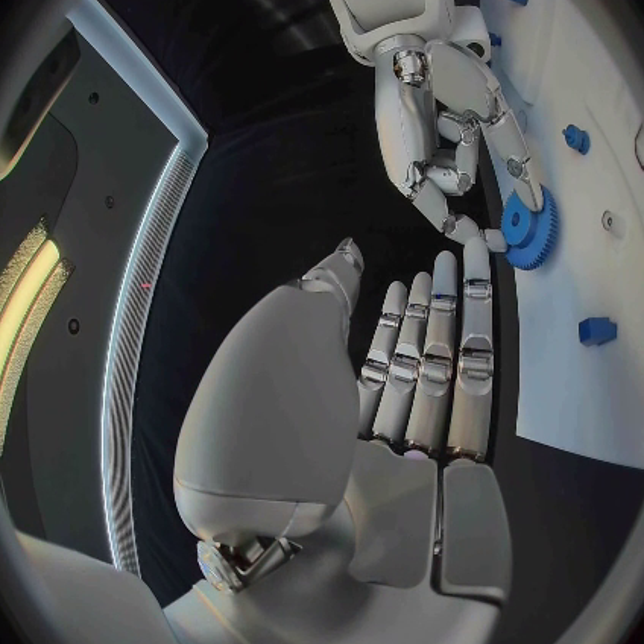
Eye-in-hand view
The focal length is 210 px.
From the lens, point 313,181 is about 801 millimeters away.
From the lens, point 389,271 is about 610 millimeters away.
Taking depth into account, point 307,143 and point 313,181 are 246 millimeters apart.
